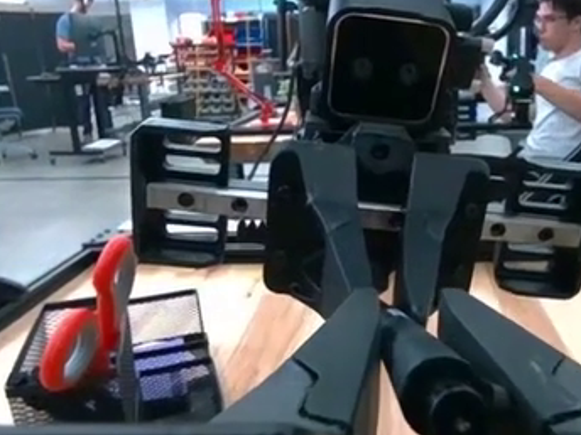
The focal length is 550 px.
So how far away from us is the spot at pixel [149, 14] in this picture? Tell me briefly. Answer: The camera sees the spot at pixel [149, 14] at a depth of 516.3 centimetres.
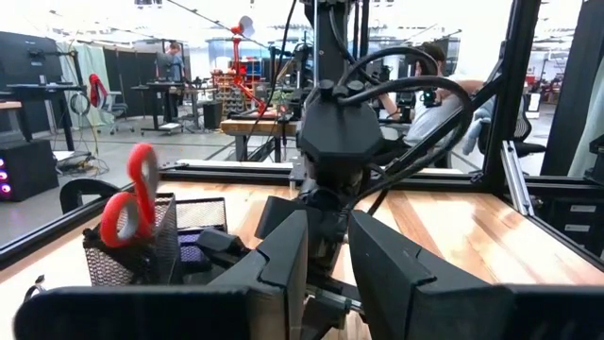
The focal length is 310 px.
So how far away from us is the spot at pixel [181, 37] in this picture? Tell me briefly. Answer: The camera sees the spot at pixel [181, 37] at a depth of 482.6 centimetres.
